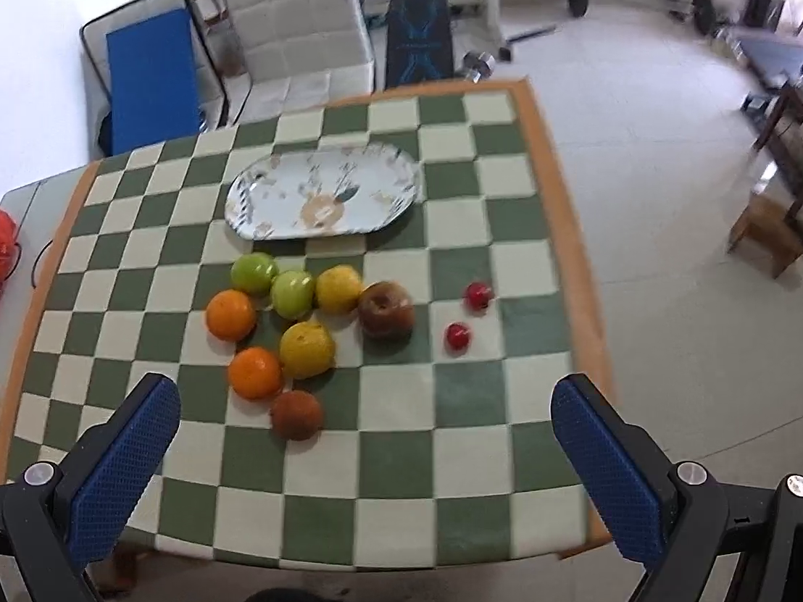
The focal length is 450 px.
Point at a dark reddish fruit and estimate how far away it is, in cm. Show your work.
Location: (297, 415)
Endpoints: (269, 415), (324, 415)
Apparent size = 324 − 269 = 55 px
Physical size ≈ 5.8 cm
Depth = focal length × physical size / apparent size = 450 × 5.8 / 55 = 47.5 cm
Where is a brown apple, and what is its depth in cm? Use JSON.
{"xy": [385, 309], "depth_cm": 48.3}
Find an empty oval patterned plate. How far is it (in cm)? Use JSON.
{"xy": [322, 198], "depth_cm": 64.5}
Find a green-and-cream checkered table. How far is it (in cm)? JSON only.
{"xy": [484, 451], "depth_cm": 42.8}
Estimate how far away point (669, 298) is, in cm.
119.4
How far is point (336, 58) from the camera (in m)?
1.327
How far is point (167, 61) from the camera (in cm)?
116.9
